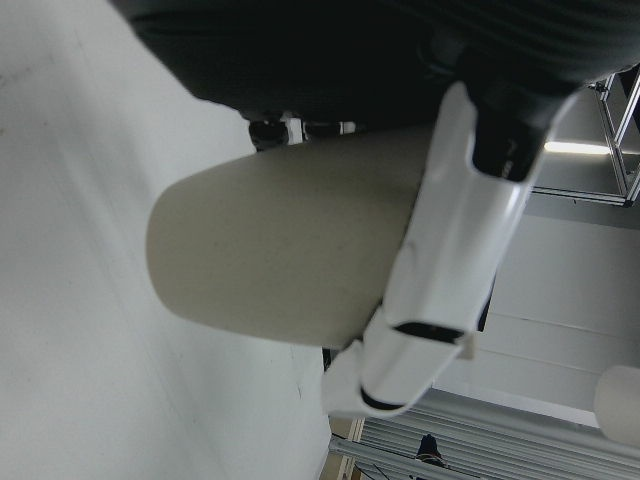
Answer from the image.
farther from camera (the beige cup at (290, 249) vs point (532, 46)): beige cup at (290, 249)
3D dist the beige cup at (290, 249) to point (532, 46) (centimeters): 7.1
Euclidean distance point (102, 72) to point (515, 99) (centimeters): 30.4
